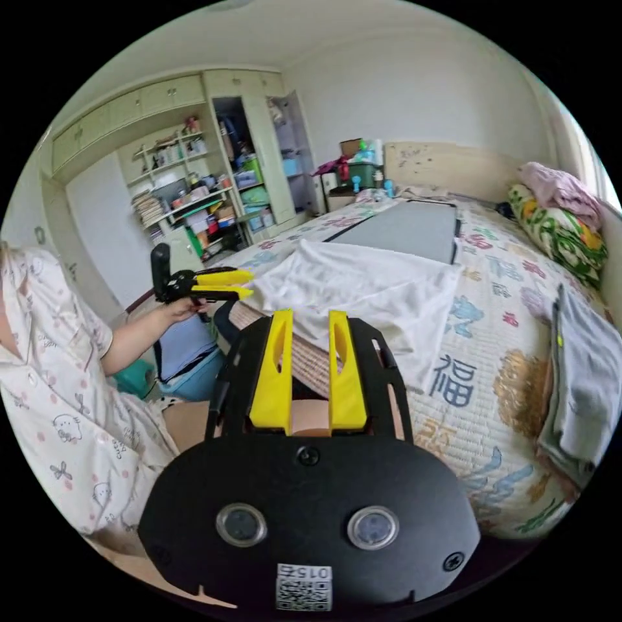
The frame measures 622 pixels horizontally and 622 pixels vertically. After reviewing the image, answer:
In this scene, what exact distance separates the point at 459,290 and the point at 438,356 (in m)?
0.42

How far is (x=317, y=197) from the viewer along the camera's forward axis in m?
3.62

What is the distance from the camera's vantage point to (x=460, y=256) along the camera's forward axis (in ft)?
2.83

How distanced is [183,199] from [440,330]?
444.8 cm

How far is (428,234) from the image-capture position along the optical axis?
43.61 inches

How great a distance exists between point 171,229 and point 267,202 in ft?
7.52

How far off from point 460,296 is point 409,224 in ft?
3.21

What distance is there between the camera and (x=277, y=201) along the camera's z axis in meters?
3.96

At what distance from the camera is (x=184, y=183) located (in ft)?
8.97

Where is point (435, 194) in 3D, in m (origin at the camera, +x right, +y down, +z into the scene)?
(2.014, -2.023, 2.182)

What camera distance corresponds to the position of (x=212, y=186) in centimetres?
306.2

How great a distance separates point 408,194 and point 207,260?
4.57 metres

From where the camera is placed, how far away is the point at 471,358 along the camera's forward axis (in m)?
0.45

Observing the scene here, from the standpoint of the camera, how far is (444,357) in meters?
0.48

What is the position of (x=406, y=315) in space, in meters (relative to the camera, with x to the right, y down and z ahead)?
(0.333, -0.012, 0.599)

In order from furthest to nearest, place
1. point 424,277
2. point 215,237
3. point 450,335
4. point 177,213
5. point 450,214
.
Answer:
point 215,237
point 177,213
point 450,214
point 424,277
point 450,335

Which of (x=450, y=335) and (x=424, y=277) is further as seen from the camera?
(x=424, y=277)

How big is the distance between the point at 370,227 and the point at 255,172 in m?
3.75

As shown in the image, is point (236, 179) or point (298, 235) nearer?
point (298, 235)

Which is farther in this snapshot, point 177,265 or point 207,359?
point 177,265

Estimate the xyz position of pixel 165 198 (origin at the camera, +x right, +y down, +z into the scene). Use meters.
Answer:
(-2.989, -2.440, 2.545)

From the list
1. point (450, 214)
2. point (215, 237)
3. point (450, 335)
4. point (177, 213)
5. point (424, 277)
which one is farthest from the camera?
point (215, 237)

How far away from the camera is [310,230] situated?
163.9 cm
